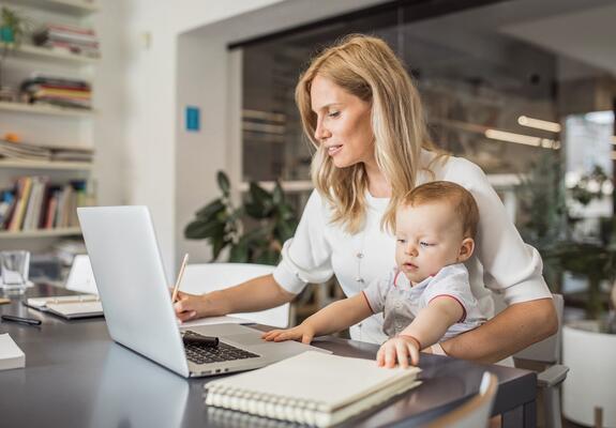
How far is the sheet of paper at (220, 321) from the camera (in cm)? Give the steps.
Edge pixels: (178, 323), (251, 320)
Real size across the line of sight ≈ 15.5 cm
Size in pixels = √((251 − 178)² + (323 − 320)²) = 73 px
Focal length ≈ 650 px
Depth = focal length × real size / size in pixels = 650 × 15.5 / 73 = 138.0 cm
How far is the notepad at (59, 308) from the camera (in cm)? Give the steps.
Edge pixels: (26, 306), (101, 301)
Real size across the line of sight ≈ 18.5 cm
Size in pixels = √((101 − 26)² + (306 − 301)²) = 75 px
Depth = focal length × real size / size in pixels = 650 × 18.5 / 75 = 160.3 cm
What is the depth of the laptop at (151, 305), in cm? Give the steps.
Edge pixels: (78, 208), (270, 363)
Real size across the line of sight ≈ 39.0 cm
Size in pixels = √((270 − 78)² + (363 − 208)²) = 247 px
Depth = focal length × real size / size in pixels = 650 × 39.0 / 247 = 102.6 cm
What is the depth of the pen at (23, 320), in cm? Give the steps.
Edge pixels: (0, 316), (41, 323)
Real size across the line of sight ≈ 9.2 cm
Size in pixels = √((41 − 0)² + (323 − 316)²) = 42 px
Depth = focal length × real size / size in pixels = 650 × 9.2 / 42 = 142.4 cm
